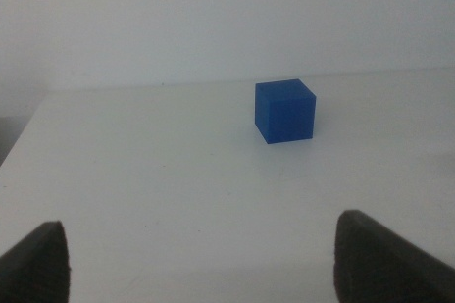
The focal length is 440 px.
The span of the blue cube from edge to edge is 6.3 centimeters.
